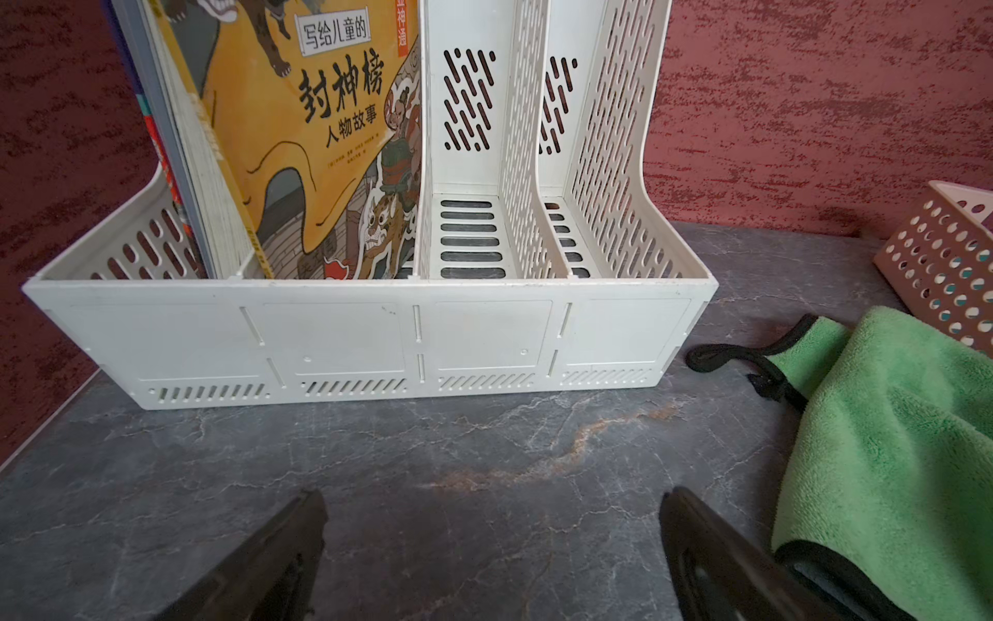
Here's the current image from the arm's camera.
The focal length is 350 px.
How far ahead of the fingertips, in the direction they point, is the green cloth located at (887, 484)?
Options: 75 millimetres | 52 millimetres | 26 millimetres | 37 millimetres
75 millimetres
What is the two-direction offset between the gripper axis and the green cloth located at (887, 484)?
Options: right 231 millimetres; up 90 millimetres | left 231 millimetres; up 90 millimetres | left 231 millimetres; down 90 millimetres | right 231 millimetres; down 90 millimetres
right 231 millimetres; down 90 millimetres
